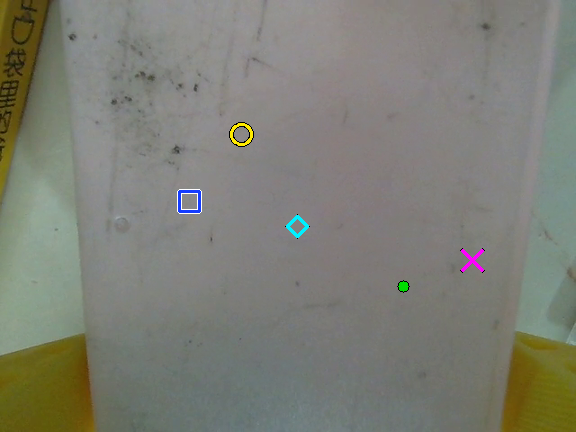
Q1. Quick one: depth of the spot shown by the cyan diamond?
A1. 6.7 centimeters or so.

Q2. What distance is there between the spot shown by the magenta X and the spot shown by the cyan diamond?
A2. That's roughly 3.4 centimeters.

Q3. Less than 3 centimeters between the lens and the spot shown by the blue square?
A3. No.

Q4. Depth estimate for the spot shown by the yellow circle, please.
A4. About 6.5 centimeters from the camera.

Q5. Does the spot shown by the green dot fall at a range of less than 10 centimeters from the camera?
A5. Yes.

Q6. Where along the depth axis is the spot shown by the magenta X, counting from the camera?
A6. Somewhere near 6.7 centimeters.

